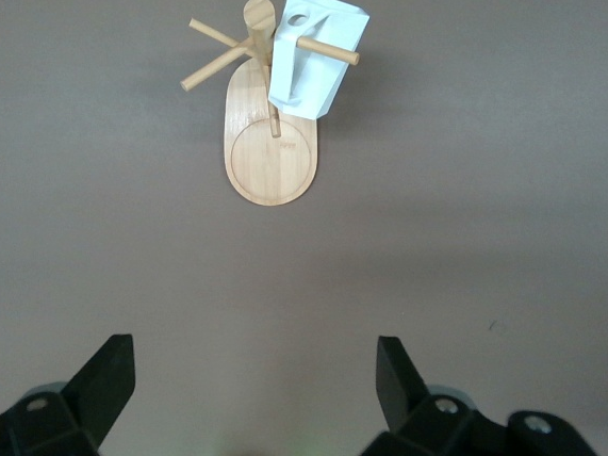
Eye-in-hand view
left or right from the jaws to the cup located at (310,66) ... right
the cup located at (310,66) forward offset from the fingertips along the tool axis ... 0.224 m
